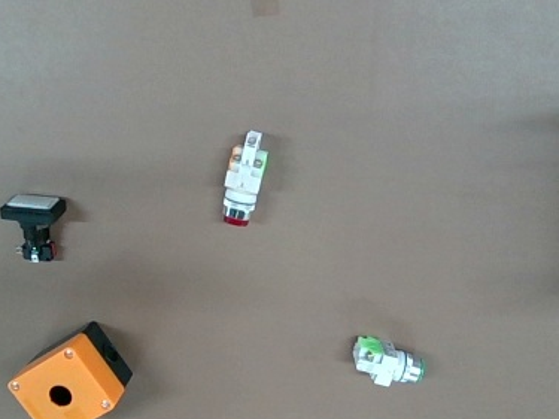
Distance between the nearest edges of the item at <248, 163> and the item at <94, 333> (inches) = 7
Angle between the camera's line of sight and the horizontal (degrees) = 78
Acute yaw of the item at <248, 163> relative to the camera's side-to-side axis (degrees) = 76
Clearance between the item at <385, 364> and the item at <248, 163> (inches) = 6
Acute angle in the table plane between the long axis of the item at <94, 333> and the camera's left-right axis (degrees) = 56
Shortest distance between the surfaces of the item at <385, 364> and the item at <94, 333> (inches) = 9
